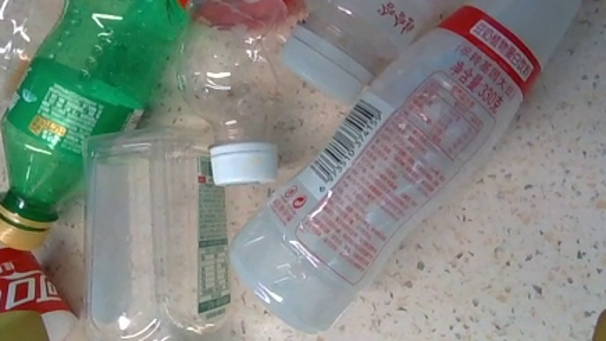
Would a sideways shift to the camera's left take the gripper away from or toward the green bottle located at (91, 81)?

toward

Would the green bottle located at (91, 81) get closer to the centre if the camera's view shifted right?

no

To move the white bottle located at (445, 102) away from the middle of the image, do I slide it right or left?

right

